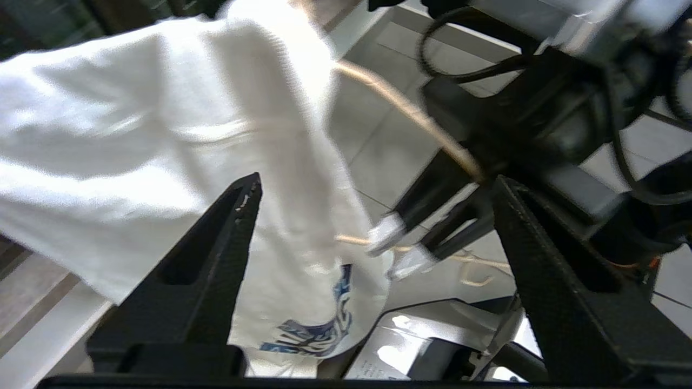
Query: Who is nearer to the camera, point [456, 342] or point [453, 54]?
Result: Point [456, 342].
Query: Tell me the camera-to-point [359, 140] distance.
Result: Looks like 1157 millimeters.
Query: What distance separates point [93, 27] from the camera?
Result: Maybe 629 millimeters.
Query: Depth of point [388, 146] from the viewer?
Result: Maybe 1144 millimeters.
